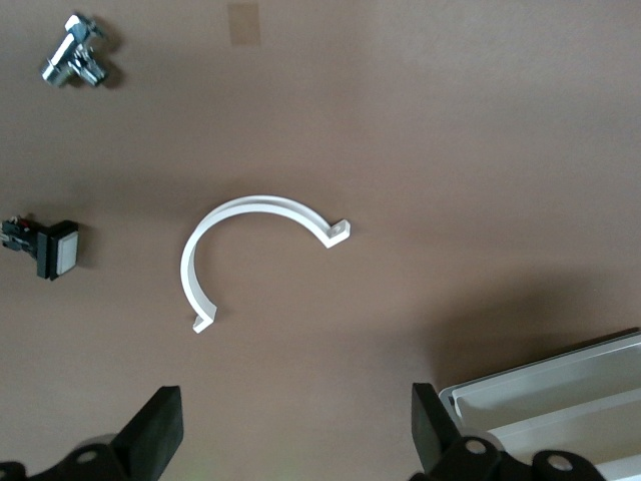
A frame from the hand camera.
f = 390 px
Can you measure the point at (514, 352) to the metal fitting at pixel (75, 59)? I need it in inches. Number only.
Answer: 21.2
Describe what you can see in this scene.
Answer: A white curved piece lies near the middle of a plain tan surface, with a shiny metal fitting and a small black part with a pale square face off to the left. Part of a white tray-like container shows at the lower right. Black gripper fingers reach in from the bottom edge.
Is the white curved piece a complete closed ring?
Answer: No, it has a gap
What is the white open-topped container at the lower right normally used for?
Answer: Holding or storing items
distance from the point at (576, 137) to the white-capped switch at pixel (50, 249)? I need it in inches. Number only.
Answer: 19.4
Quick one: depth of the metal fitting at pixel (75, 59)? I need it in inches. Number only.
Answer: 11.5
